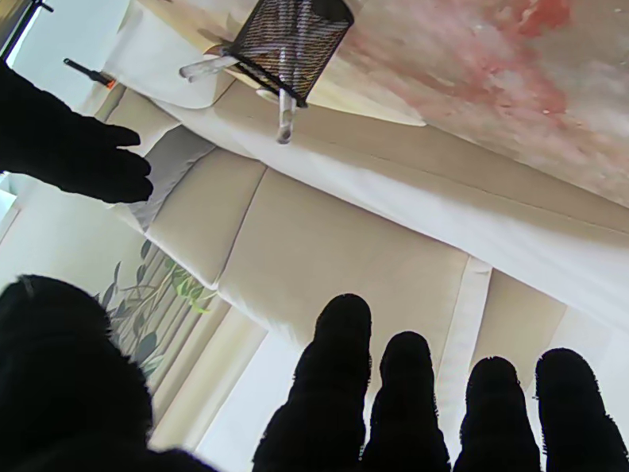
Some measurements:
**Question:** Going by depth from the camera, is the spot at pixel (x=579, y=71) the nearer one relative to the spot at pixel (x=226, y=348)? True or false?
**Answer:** True.

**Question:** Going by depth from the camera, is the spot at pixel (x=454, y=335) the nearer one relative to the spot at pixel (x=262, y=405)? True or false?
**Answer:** True.

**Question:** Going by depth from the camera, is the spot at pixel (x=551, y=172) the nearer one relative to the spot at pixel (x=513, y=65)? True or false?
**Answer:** False.

